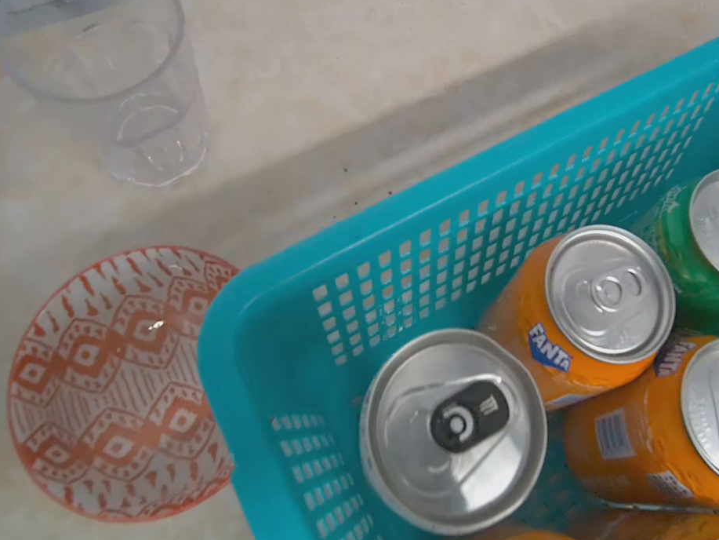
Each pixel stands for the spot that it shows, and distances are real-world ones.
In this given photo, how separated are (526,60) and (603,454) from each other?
0.853ft

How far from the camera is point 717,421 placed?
0.593 ft

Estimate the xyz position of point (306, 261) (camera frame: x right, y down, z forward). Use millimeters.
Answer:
(-19, -3, 213)

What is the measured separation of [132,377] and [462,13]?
1.024ft

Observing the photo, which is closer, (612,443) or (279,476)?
(279,476)

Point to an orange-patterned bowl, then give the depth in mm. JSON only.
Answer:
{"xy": [114, 386], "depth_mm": 281}

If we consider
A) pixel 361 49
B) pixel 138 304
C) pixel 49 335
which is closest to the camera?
pixel 49 335

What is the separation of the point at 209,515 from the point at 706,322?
25.2cm

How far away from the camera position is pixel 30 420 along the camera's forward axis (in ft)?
0.805

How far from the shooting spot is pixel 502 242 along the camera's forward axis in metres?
0.275

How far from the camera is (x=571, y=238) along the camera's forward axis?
20.3cm

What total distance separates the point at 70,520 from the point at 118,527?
23 mm

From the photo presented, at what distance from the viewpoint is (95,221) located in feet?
1.060

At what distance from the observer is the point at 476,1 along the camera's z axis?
15.15 inches

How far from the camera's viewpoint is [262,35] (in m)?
0.369

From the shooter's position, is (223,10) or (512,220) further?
(223,10)

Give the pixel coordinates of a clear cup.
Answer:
[103,69]

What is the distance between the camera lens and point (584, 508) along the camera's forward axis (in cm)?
27.1

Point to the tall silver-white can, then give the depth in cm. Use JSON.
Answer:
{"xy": [453, 432], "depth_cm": 15.3}

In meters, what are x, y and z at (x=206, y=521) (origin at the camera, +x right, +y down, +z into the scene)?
(-0.075, 0.120, 0.276)
